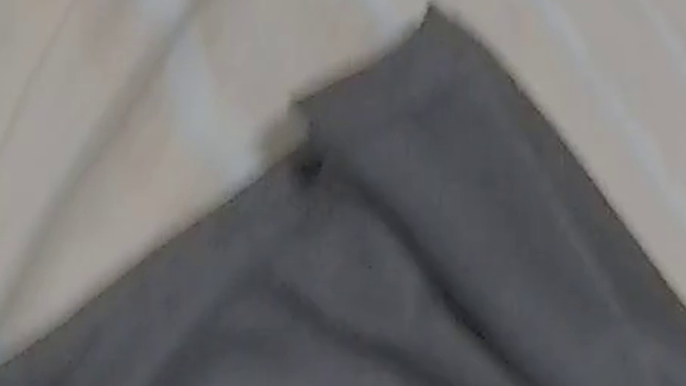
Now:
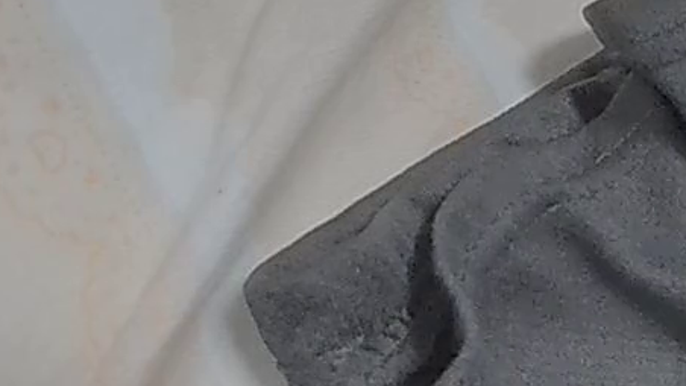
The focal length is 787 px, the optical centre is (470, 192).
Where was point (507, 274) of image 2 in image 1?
[220, 334]
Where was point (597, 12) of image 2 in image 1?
[300, 102]
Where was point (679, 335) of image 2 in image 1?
[397, 365]
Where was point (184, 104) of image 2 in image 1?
out of view
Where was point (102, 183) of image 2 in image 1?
out of view
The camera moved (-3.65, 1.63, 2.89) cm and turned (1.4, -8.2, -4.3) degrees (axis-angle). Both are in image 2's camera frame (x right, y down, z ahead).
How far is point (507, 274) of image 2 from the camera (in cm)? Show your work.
Match in image 1: (220, 334)
Lens distortion: too large to triangulate
Depth ≈ 13.5 cm
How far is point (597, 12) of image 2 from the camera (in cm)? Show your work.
Match in image 1: (300, 102)
Lens distortion: small
With the camera's turn undone = (300, 102) rotated by (-1.4, 8.2, 4.3) degrees = (422, 115)
Disparity in x = 422 - 597 = -175 px
Pixels from centre = 422 - 470 = -48 px
Depth = (focal length · move right - pixels from centre · move ahead) / disparity = (787 · (-3.65) - (-48) · 2.89) / (-175) = (-2872.55 - (-138.72)) / (-175) = -2733.83 / (-175) = 15.6 cm
